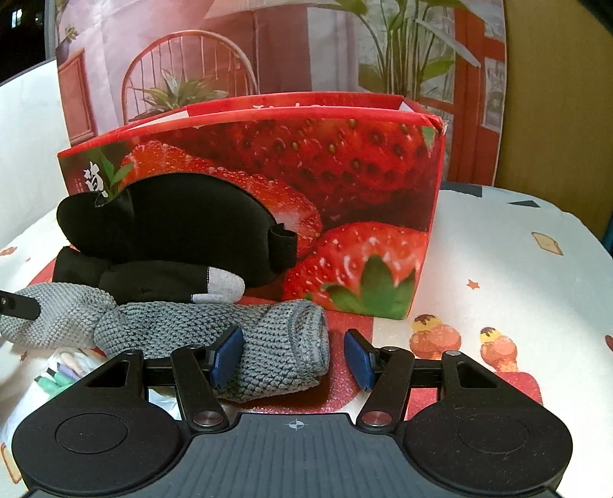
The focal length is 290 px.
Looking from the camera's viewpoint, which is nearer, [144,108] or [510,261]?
[510,261]

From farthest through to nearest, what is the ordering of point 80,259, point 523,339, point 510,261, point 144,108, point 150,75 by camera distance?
point 144,108 > point 150,75 > point 510,261 > point 80,259 > point 523,339

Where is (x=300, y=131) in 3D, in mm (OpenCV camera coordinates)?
(2, -64, 126)

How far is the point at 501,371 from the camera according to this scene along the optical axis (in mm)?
137

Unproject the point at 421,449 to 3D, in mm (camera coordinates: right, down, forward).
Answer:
(25, 36, 44)

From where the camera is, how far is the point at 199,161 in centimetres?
15.0

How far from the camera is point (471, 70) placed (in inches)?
14.56

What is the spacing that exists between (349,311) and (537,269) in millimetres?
210

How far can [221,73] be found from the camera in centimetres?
51.2

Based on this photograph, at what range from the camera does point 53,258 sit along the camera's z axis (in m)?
0.282

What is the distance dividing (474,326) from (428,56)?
1.655 feet

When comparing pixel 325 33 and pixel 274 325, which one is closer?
pixel 274 325

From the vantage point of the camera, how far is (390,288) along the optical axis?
0.548 ft

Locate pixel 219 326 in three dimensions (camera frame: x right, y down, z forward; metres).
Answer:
(-0.038, 0.029, 0.134)

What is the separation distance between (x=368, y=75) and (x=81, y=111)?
2.833 ft

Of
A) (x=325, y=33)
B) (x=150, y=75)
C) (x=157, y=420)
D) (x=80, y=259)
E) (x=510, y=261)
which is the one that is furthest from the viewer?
(x=150, y=75)

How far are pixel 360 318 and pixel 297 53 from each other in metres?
0.535

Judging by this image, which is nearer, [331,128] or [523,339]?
[331,128]

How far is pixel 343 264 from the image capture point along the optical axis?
0.166 meters

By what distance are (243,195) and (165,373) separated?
0.104m

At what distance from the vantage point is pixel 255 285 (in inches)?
7.48

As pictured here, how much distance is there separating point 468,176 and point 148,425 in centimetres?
63.0

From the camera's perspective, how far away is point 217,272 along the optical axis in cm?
17.8
